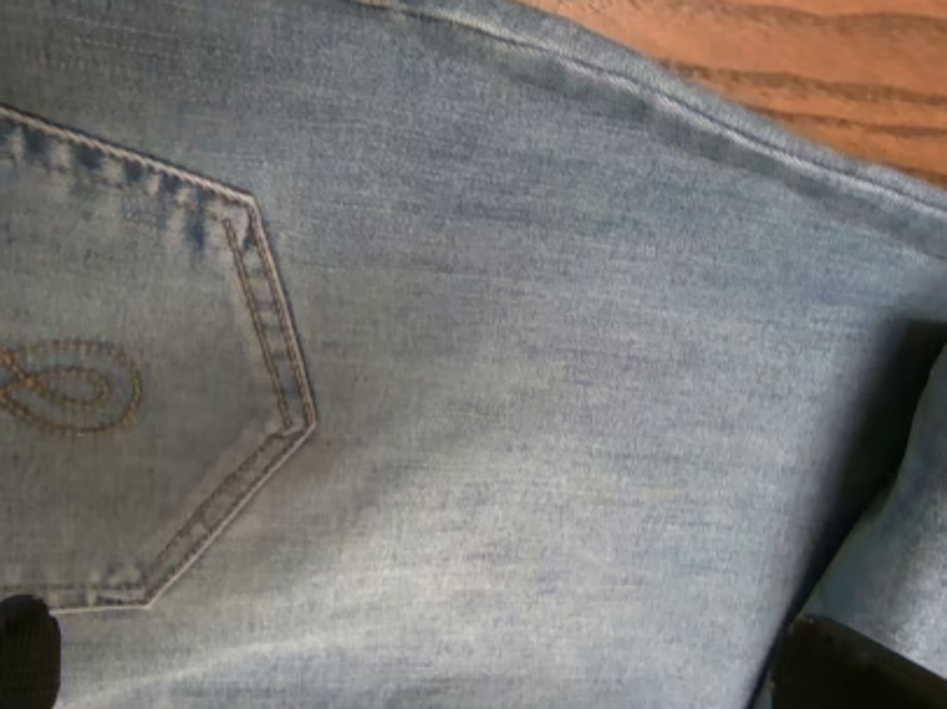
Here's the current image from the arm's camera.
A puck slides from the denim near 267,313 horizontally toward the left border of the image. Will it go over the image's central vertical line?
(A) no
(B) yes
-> (A)
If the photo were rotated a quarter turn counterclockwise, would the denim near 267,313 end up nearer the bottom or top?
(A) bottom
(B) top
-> (A)
